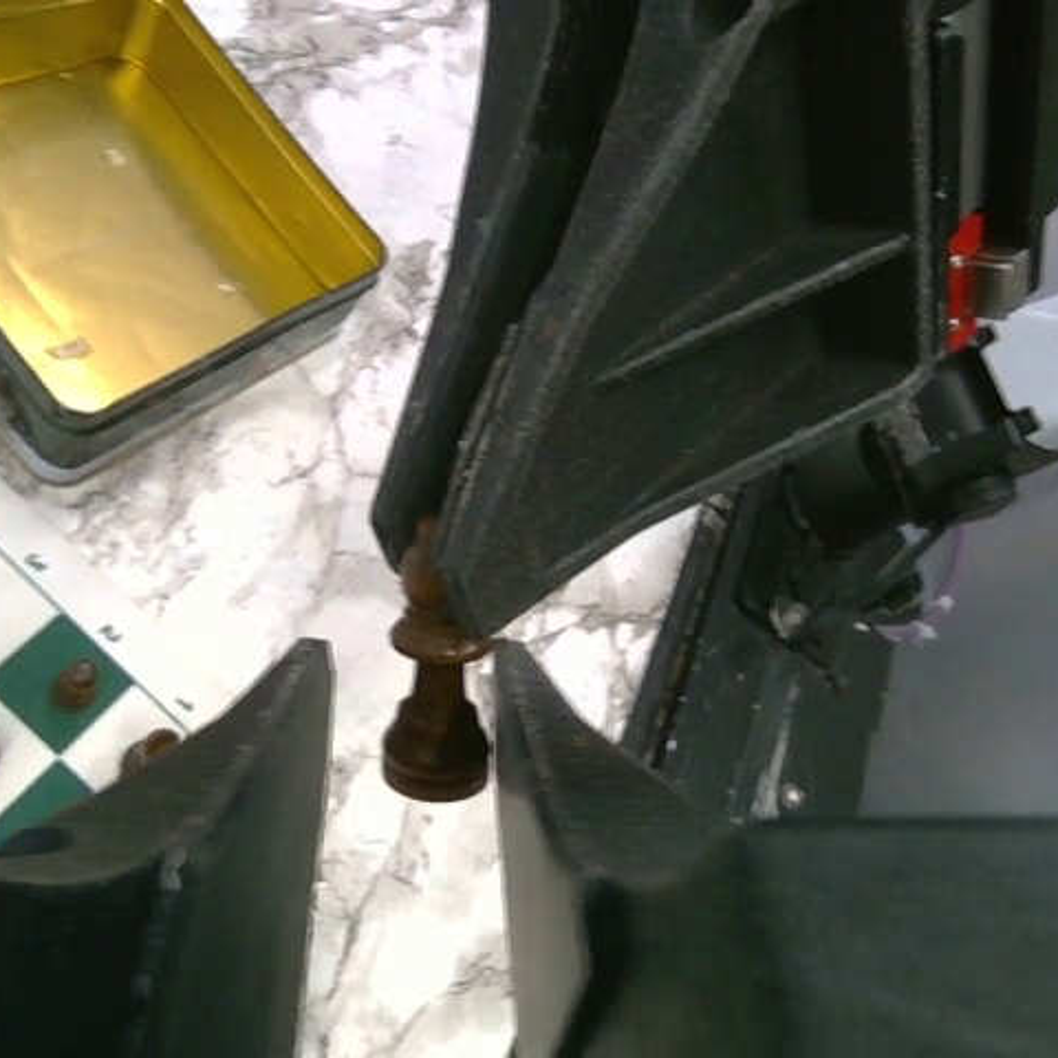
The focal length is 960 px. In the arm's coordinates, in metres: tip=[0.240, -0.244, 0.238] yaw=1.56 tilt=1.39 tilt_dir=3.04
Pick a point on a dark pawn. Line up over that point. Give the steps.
Dark pawn: pixel (437, 748)
Spot straight below the gripper: (410, 661)
Offset right in the image ≈ 0.003 m
Offset up in the image ≈ -0.014 m
Image right, in the arm's axes = (cos(yaw), sin(yaw)) = (cos(1.56), sin(1.56)) = (0.011, 1.000)
Image up, in the arm's axes = (-sin(yaw), cos(yaw)) = (-1.000, 0.011)
Move = offset right × image right + offset up × image up = 0.003 × (0.011, 1.000) + (-0.014) × (-1.000, 0.011) = (0.014, 0.003) m
Target = tip + move = (0.240, -0.244) + (0.014, 0.003) = (0.254, -0.241) m
Length of the move = √(0.014² + 0.003²) = 0.014 m
Lined up to begin with (within 0.02 m)? 0.014 < 0.02, so yes
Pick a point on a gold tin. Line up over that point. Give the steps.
Gold tin: pixel (120, 252)
Spot straight below the gripper: (410, 661)
Offset right in the image ≈ -0.047 m
Offset up in the image ≈ 0.253 m
Image right, in the arm's axes = (cos(yaw), sin(yaw)) = (cos(1.56), sin(1.56)) = (0.011, 1.000)
Image up, in the arm's axes = (-sin(yaw), cos(yaw)) = (-1.000, 0.011)
Move = offset right × image right + offset up × image up = -0.047 × (0.011, 1.000) + 0.253 × (-1.000, 0.011) = (-0.254, -0.044) m
Target = tip + move = (0.240, -0.244) + (-0.254, -0.044) = (-0.014, -0.288) m
Length of the move = √((-0.254)² + (-0.044)²) = 0.258 m
Lined up to begin with (within 0.02 m)? 0.258 ≥ 0.02, so no
